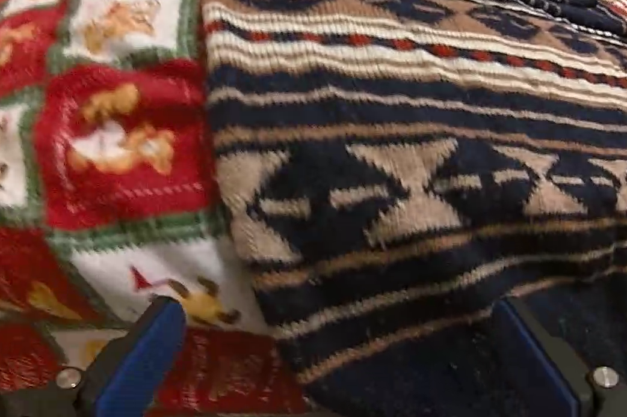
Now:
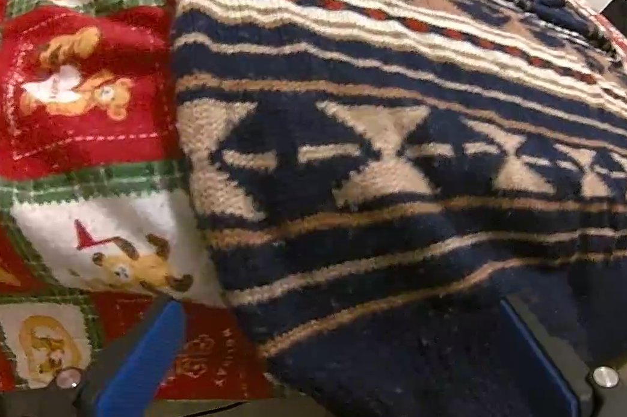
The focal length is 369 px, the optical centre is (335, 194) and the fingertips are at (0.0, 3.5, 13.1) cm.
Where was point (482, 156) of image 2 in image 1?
[512, 183]
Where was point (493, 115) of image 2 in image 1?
[524, 136]
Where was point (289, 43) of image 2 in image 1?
[318, 87]
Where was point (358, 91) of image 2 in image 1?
[387, 130]
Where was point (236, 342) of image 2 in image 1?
[279, 364]
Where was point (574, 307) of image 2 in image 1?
[609, 322]
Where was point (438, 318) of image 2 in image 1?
[467, 343]
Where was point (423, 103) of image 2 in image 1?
[451, 135]
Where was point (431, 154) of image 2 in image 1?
[459, 187]
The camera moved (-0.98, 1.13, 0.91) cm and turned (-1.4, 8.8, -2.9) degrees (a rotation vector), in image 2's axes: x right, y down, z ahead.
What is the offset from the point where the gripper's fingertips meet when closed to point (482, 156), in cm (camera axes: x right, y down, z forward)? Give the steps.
In image 1: (512, 183)
Lens distortion: too large to triangulate
Depth by eye ≈ 15.2 cm
Right of the camera ≈ 6.4 cm
Down from the camera ≈ -1.7 cm
From the fingertips = (right, down, depth) − fingertips = (6.4, -1.7, 15.2) − (0.0, 3.5, 13.1) = (6.4, -5.2, 2.1) cm
If I closed now, would that point be between the fingertips? no
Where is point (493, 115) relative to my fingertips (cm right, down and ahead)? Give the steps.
In image 1: (524, 136)
Lens distortion: too large to triangulate
Depth by eye ≈ 17.6 cm
Right of the camera ≈ 8.2 cm
Down from the camera ≈ -4.1 cm
From the fingertips = (right, down, depth) − fingertips = (8.2, -4.1, 17.6) − (0.0, 3.5, 13.1) = (8.2, -7.6, 4.5) cm
If I closed now, would that point be between the fingertips? no
